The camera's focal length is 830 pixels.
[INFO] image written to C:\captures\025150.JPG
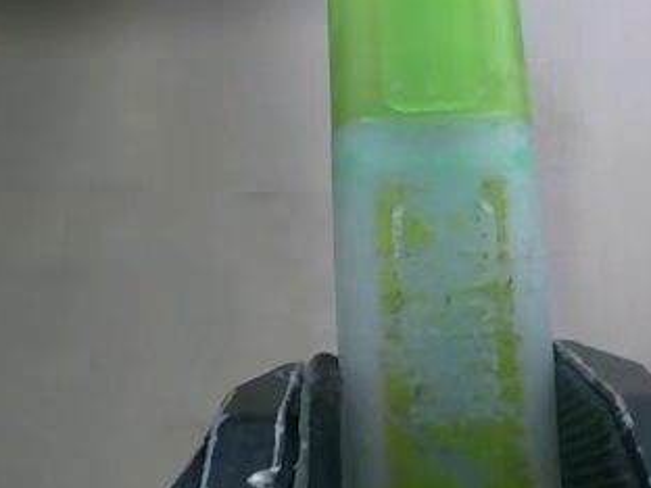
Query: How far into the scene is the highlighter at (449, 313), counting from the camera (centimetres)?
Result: The highlighter at (449, 313) sits about 9 centimetres away.
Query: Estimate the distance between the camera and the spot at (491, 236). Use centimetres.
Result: 9 centimetres or so.
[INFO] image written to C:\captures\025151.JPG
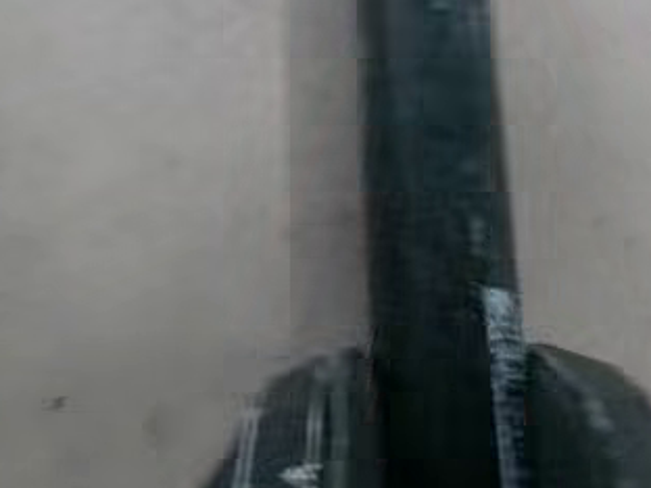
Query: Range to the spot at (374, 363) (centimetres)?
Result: That's 9 centimetres.
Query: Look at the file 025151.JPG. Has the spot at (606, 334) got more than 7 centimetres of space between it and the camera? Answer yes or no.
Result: Yes
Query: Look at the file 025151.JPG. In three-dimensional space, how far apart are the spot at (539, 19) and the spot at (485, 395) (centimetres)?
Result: roughly 6 centimetres
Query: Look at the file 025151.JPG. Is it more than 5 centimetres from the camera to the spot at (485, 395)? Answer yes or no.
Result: Yes
